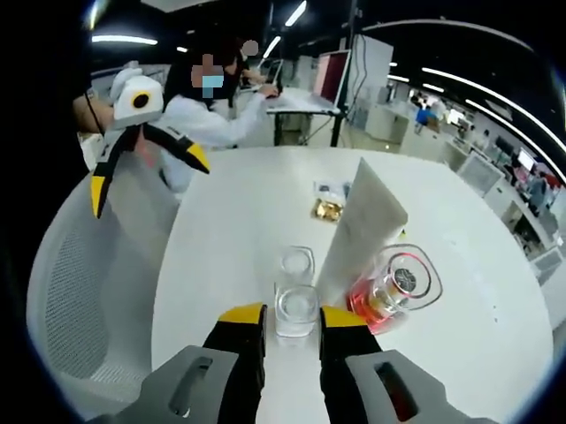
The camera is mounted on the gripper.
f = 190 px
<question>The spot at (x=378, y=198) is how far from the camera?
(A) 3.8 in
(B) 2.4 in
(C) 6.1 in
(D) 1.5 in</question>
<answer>(A) 3.8 in</answer>
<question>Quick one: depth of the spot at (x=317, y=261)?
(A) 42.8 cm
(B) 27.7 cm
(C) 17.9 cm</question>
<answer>(B) 27.7 cm</answer>
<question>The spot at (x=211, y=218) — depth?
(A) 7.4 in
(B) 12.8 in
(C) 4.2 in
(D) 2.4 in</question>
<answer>(B) 12.8 in</answer>
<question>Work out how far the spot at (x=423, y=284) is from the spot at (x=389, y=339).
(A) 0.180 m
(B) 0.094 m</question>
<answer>(A) 0.180 m</answer>
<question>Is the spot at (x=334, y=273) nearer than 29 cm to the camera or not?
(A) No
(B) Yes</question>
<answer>(B) Yes</answer>
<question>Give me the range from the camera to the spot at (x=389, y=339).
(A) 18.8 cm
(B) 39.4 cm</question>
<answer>(A) 18.8 cm</answer>
